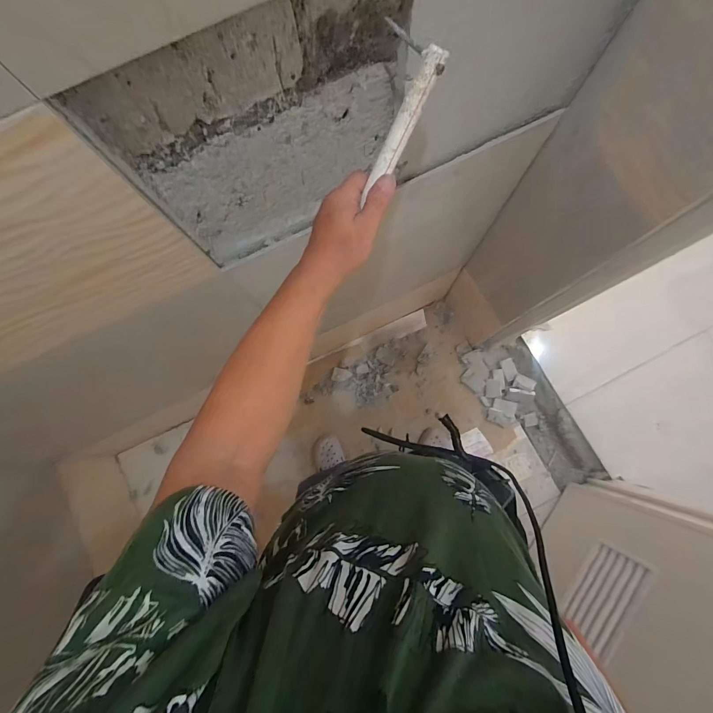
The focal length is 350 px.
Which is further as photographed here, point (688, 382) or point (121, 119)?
point (688, 382)

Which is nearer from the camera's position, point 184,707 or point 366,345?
point 184,707

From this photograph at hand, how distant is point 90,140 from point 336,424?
4.022 ft

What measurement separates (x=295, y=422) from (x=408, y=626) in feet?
3.899

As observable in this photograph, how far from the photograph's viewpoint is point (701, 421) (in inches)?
53.21

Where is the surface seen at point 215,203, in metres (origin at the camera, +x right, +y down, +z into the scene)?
(-0.184, -0.200, 0.459)

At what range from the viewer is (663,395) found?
4.680 ft

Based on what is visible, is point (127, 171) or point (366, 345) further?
point (366, 345)

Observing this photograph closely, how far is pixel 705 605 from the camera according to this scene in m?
0.756

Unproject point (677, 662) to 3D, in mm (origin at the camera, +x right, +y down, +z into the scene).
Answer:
(711, 678, 781)

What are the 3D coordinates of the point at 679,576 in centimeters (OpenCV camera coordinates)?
(73.1, 49.8, 79.8)

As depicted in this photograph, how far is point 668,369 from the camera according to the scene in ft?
4.645

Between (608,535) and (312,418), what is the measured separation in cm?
106.7

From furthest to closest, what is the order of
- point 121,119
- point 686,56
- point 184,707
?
1. point 686,56
2. point 121,119
3. point 184,707

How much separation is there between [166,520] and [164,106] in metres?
0.353

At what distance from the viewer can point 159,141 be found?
0.349 meters

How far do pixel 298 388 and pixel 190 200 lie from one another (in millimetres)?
274

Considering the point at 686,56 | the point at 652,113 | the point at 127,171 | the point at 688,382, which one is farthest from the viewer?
the point at 688,382

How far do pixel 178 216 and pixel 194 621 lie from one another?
427 millimetres

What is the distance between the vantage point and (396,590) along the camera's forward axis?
23.9cm

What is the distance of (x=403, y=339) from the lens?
146.6 centimetres

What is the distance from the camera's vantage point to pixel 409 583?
0.242 metres

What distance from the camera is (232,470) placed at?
31.4 cm
